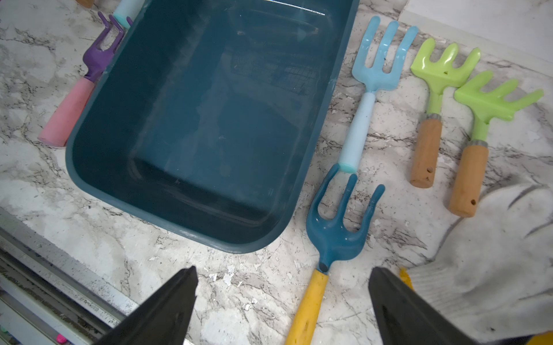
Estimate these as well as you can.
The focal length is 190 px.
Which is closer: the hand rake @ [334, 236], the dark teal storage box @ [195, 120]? hand rake
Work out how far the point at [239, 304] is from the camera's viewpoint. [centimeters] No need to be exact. 22
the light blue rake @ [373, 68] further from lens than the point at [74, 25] No.
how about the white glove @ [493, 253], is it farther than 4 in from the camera Yes.
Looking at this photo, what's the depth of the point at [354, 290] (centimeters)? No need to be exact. 22
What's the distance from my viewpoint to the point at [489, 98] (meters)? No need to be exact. 0.24
